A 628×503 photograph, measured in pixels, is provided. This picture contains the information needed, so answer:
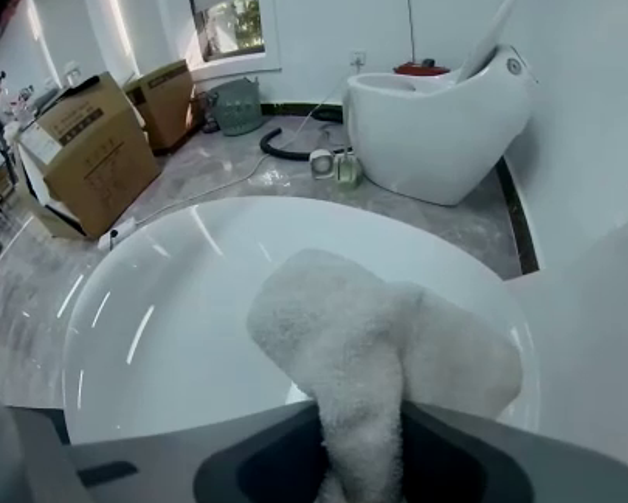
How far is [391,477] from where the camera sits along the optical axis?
63mm

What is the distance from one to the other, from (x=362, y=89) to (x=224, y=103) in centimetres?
103.2

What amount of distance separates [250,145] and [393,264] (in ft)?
4.854

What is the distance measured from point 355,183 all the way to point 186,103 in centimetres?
144.5

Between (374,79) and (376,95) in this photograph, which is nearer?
(376,95)

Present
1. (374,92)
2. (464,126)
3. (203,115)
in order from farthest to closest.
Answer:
1. (203,115)
2. (374,92)
3. (464,126)

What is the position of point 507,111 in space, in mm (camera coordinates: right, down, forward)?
(535, -447, 505)

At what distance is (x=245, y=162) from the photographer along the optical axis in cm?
128.0

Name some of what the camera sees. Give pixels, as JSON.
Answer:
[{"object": "glossy lid", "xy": [166, 331]}, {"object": "cloth", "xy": [365, 342]}]

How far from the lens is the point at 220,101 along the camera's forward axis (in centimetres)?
135.5

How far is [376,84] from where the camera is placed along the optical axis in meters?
0.877

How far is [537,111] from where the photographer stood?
66.5 centimetres

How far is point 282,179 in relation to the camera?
1.117m

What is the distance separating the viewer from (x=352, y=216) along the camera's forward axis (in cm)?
22.8

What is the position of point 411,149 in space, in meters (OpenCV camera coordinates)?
(0.325, -0.367, 0.755)

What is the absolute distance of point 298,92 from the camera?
60.44 inches

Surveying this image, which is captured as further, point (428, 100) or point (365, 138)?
point (365, 138)

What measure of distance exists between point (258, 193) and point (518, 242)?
1.112m
